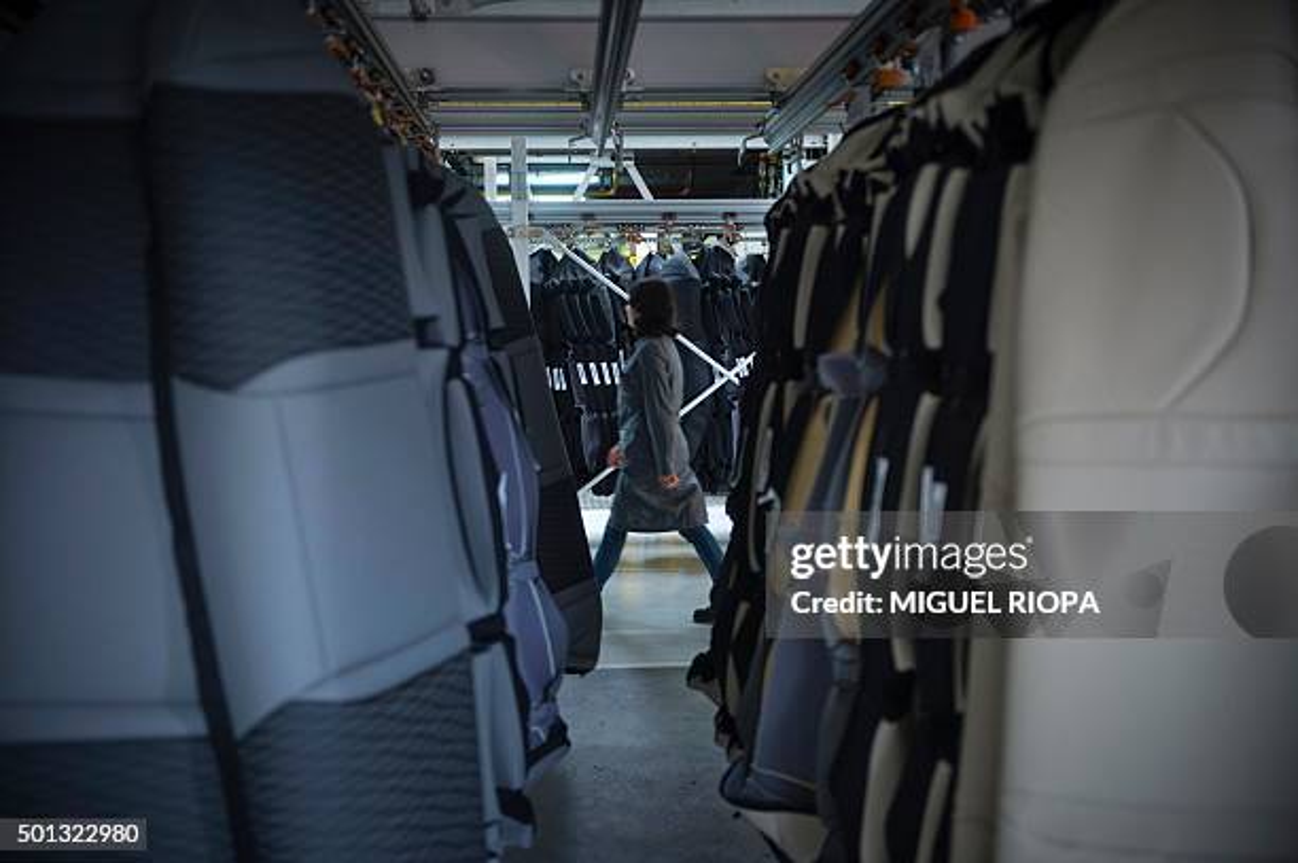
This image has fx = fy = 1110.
- I want to know how far the grey seat cover at <499, 446> is from the walking worker at <654, 444>. I need it in m. Roughly is fine.
= 2.1
- length the grey seat cover at <499, 446> please
I need it in m. Roughly is fine.
= 1.5
